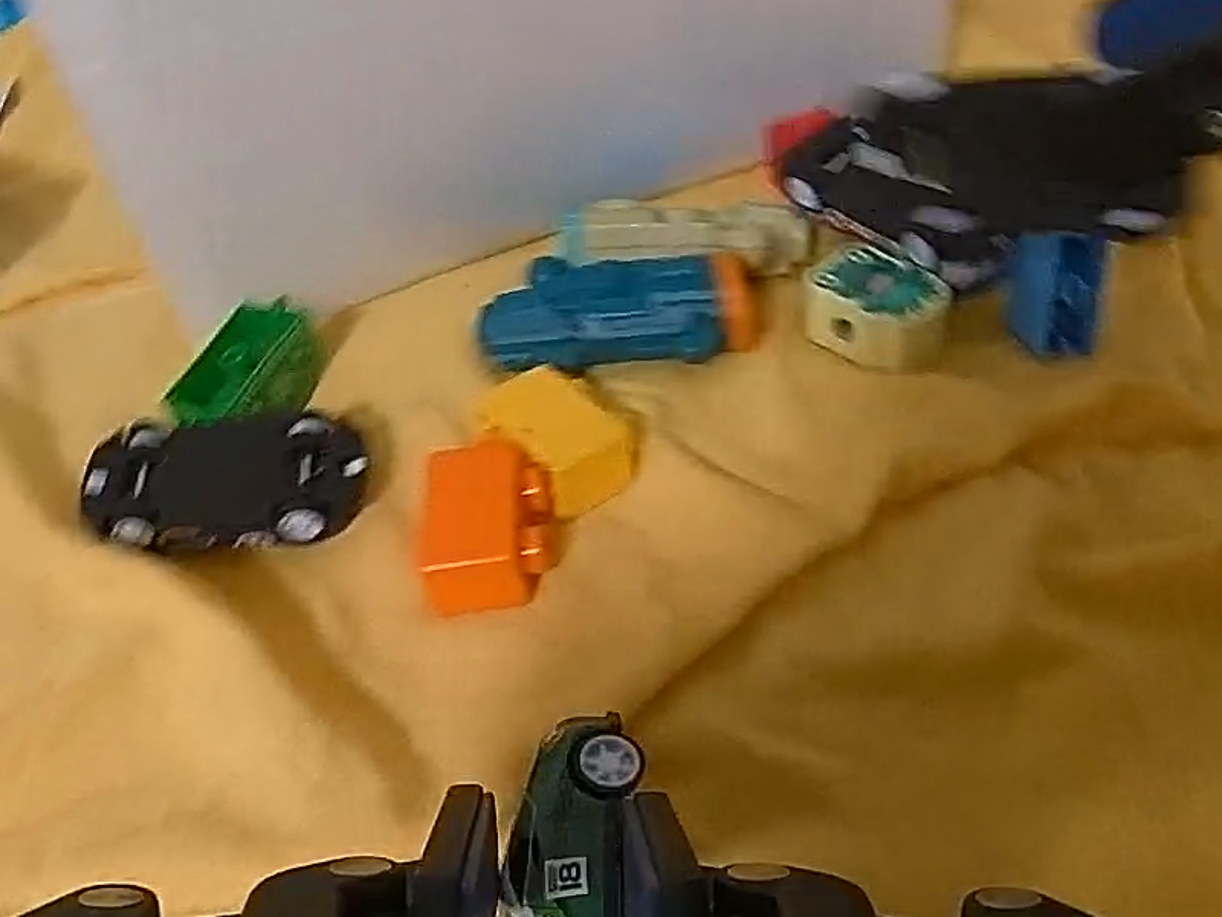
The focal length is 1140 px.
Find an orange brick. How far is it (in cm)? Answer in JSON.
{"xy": [481, 531], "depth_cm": 21.6}
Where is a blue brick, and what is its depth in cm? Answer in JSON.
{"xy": [1054, 294], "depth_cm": 23.1}
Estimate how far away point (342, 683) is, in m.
0.214
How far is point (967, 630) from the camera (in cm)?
19.5
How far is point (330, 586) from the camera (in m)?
0.232
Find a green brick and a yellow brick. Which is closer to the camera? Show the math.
Green brick: at (249, 361), depth ~ 26.1 cm
Yellow brick: at (558, 425), depth ~ 23.3 cm
Depths: 23.3 < 26.1
Closer: yellow brick
